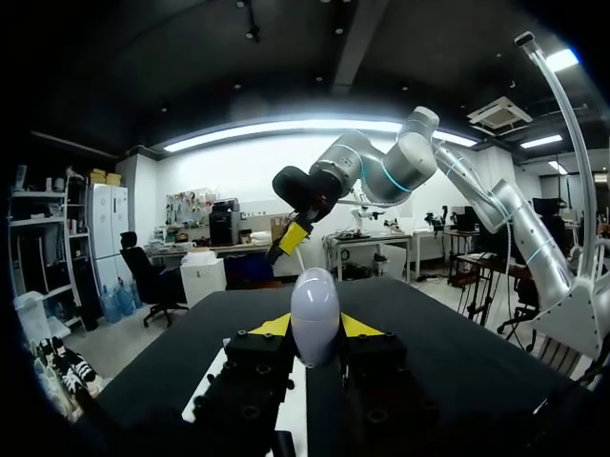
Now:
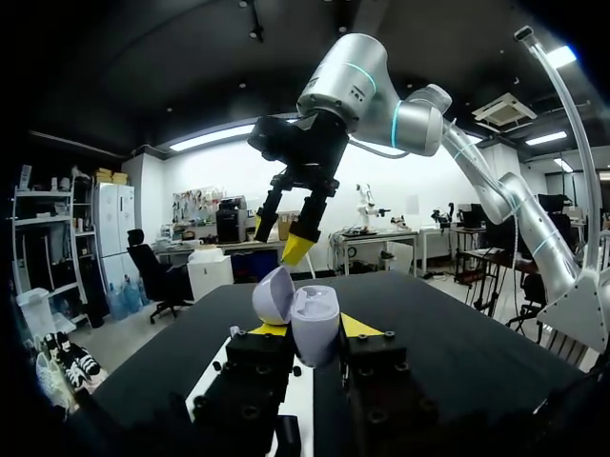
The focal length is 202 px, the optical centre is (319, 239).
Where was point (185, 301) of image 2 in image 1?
[178, 304]
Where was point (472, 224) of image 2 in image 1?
[465, 226]
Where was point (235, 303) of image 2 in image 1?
[232, 309]
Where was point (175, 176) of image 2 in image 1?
[169, 177]
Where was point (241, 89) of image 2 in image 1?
[237, 90]
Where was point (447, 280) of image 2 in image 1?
[440, 283]
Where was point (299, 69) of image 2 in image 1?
[294, 71]
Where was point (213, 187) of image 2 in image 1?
[207, 188]
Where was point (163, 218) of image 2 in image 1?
[156, 220]
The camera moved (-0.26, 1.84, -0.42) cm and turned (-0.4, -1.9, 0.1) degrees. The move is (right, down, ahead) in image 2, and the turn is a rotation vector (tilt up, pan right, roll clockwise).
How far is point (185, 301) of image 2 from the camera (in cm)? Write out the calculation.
Same point in image 1: (178, 304)
Lens distortion: too large to triangulate
Depth ≈ 208.3 cm
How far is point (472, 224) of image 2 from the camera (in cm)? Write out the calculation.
Same point in image 1: (465, 226)
Lens distortion: too large to triangulate
Depth ≈ 221.2 cm
